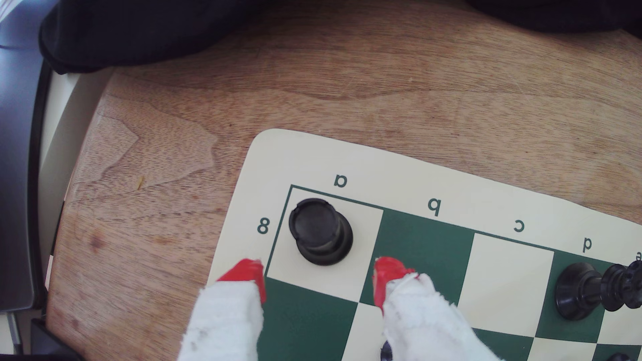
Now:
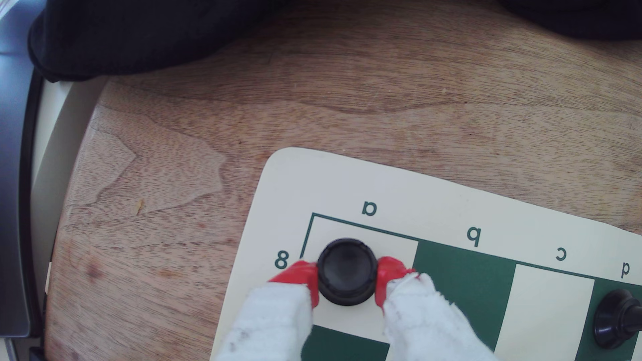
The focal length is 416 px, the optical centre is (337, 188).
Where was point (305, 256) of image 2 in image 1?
[283, 223]
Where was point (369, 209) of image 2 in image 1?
[340, 181]
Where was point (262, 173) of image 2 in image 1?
[249, 151]
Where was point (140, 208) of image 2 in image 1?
[141, 183]
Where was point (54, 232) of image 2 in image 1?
[60, 209]
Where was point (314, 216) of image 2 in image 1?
[292, 187]
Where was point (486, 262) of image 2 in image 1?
[446, 230]
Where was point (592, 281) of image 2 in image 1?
[551, 253]
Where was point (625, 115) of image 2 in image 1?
[588, 101]
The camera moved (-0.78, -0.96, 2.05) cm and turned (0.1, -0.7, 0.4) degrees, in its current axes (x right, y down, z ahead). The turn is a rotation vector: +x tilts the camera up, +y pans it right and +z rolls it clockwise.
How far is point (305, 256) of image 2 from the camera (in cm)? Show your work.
Same point in image 1: (283, 223)
Lens distortion: small
Without the rotation = (283, 223) rotated by (-0.1, 0.7, -0.4) degrees = (288, 224)
Disparity in y = 224 - 256 = -32 px
Pixels from centre = 224 - 188 = 36 px
Depth = (focal length · move down - pixels from centre · move ahead) / disparity = (416 · (-0.96) - 36 · 2.05) / (-32) = (-399.36 - 73.8) / (-32) = -473.16 / (-32) = 14.8 cm
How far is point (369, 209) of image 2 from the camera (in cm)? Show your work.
Same point in image 1: (340, 181)
Lens distortion: small
Without the rotation = (340, 181) rotated by (-0.1, 0.7, -0.4) degrees = (345, 182)
Disparity in y = 182 - 209 = -27 px
Pixels from centre = 182 - 188 = -6 px
Depth = (focal length · move down - pixels from centre · move ahead) / disparity = (416 · (-0.96) - (-6) · 2.05) / (-27) = (-399.36 - (-12.3)) / (-27) = -387.06 / (-27) = 14.3 cm
